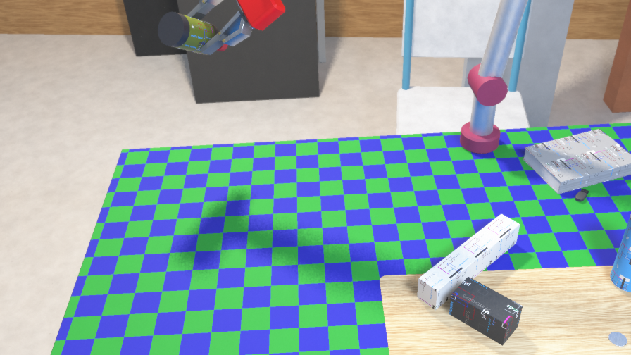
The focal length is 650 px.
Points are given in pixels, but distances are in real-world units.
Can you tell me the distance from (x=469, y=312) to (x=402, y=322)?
10.0cm

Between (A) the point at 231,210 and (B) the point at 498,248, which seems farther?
(A) the point at 231,210

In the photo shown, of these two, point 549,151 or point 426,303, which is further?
point 549,151

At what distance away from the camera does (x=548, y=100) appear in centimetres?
265.6

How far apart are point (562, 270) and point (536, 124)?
1.809 m

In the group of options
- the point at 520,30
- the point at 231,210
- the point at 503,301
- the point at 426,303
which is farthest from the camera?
the point at 520,30

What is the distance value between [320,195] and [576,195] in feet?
1.522

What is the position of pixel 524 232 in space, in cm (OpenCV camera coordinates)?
(35.8, 9.4, 111.5)

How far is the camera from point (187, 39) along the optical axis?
3.509 ft

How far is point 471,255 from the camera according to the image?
3.326ft

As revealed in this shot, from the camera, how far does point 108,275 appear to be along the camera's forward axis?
1076 mm

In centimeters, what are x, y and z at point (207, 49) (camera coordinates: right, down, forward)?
(-18.4, -21.7, 110.4)

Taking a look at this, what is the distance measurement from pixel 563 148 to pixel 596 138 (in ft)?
0.253

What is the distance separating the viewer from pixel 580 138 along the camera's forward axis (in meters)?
1.276

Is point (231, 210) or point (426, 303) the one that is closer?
point (426, 303)

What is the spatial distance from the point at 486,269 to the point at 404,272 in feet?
0.437

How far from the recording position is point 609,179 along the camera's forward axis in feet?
3.977

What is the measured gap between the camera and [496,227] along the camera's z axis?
1061 millimetres

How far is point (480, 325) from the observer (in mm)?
942

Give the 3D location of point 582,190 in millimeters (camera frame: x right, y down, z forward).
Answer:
(487, 24, 1184)

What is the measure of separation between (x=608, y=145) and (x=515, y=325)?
49.8 cm

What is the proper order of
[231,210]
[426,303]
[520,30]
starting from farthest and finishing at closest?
[520,30]
[231,210]
[426,303]

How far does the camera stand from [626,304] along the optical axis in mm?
980
